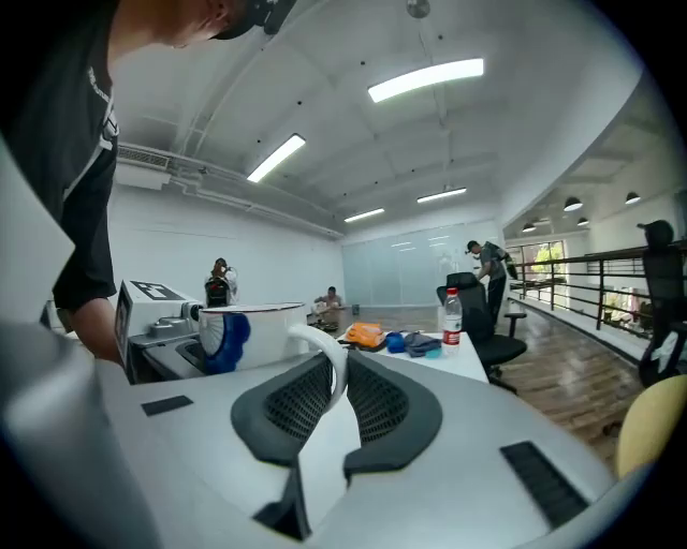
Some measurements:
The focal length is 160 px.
The range offset of point 318,203 beyond point 277,208 is 1.1 m.
Point 288,252 sits deeper in the scene than point 370,136, by 1.8 m.
Point 213,216 is at a depth of 2.8 m.
Point 336,219 sits 5.9 m from the camera.
From where the picture was taken, point 361,161 is about 3.4 m away.
The real-world distance between point 318,203 and point 213,216 is approximately 3.1 m.
The straight-line distance between point 370,136 and point 361,161 is 0.8 m.
